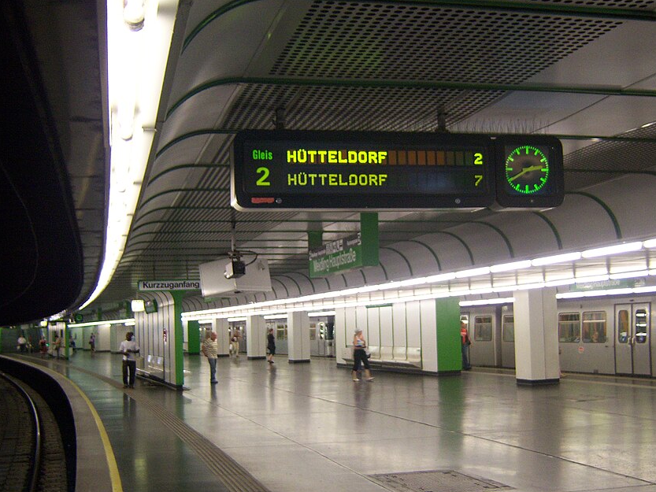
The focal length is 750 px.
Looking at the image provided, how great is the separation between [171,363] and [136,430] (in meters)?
9.43

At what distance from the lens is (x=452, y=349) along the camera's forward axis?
23513 millimetres

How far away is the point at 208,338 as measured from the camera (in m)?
23.8

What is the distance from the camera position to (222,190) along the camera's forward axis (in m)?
10.7

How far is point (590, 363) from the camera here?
2263 cm

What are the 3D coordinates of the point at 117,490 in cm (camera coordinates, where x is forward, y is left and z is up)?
(747, 209, -244)

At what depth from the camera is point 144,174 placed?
658cm

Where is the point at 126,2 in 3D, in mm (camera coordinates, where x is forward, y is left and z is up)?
(3131, 824, 994)

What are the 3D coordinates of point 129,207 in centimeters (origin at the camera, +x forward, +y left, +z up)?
(832, 218, 42)

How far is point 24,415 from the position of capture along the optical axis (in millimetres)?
24899

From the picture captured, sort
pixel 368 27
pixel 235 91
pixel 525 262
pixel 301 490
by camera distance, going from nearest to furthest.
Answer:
pixel 368 27 → pixel 235 91 → pixel 301 490 → pixel 525 262

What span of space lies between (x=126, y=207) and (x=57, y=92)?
392 cm

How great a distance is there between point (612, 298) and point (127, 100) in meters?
19.6

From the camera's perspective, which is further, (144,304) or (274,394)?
(144,304)

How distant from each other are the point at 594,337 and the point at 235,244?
1170 centimetres

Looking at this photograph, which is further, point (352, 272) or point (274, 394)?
point (352, 272)

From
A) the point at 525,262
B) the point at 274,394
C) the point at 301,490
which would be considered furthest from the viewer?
the point at 274,394

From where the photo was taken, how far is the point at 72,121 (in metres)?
5.10

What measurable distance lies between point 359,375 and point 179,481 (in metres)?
15.8

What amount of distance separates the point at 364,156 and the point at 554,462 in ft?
16.2

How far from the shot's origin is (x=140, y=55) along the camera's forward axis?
3.80m

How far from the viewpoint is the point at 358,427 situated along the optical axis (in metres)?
12.1

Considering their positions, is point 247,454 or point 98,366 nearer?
point 247,454
